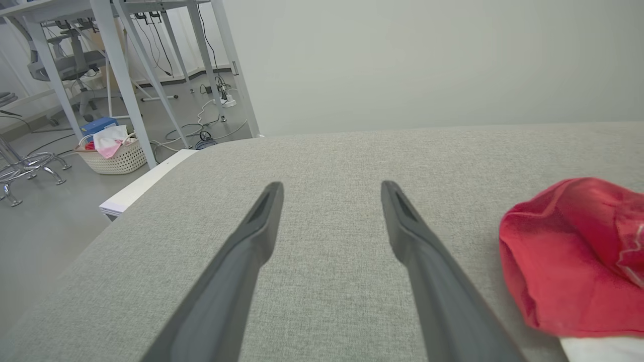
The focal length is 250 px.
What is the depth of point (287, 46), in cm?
59.6
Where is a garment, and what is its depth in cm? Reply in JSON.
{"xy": [568, 251], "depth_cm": 16.6}
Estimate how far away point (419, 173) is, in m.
0.296
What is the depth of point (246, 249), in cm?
7.2
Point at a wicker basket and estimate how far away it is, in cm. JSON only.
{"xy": [119, 163], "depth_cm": 117.6}
